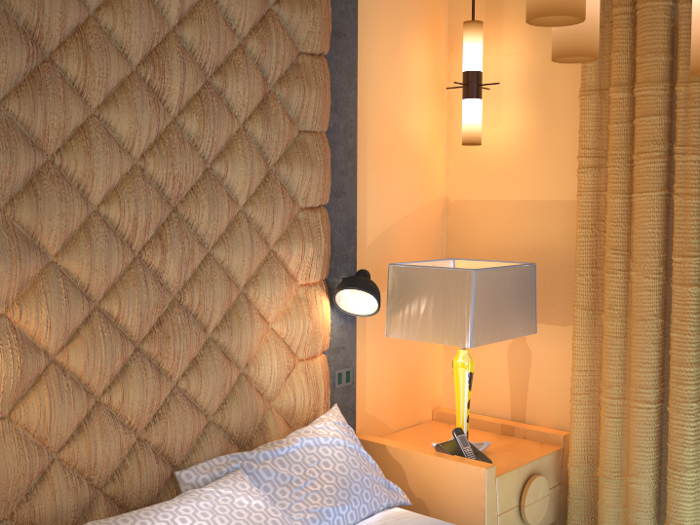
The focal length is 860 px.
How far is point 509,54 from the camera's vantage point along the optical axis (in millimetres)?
3855

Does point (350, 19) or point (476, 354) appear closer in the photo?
point (350, 19)

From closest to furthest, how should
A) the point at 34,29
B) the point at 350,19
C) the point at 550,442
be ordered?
the point at 34,29
the point at 350,19
the point at 550,442

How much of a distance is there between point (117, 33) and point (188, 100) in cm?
33

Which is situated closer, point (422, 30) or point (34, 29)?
point (34, 29)

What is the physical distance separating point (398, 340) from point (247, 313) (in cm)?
102

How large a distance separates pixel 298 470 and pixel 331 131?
4.31 ft

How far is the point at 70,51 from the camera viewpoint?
2536 millimetres

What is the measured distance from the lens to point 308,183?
329 cm

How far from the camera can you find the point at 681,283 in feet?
10.4

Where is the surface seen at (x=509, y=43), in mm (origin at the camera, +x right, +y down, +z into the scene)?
(714, -983, 3852)

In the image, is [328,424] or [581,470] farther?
[581,470]

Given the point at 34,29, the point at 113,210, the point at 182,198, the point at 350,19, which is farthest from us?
the point at 350,19

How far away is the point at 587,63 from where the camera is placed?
340 centimetres

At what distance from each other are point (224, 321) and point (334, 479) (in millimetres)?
679

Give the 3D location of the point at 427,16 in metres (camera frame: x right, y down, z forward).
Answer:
(0.36, -1.13, 3.95)

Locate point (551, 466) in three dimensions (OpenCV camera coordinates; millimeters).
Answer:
(842, 852, 3601)

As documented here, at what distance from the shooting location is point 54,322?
2529 mm

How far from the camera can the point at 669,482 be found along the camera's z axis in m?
3.25

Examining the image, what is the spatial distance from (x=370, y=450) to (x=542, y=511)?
0.74 meters

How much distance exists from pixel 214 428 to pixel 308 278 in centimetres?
68

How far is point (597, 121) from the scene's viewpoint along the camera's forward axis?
11.2 ft

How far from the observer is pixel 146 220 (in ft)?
9.02
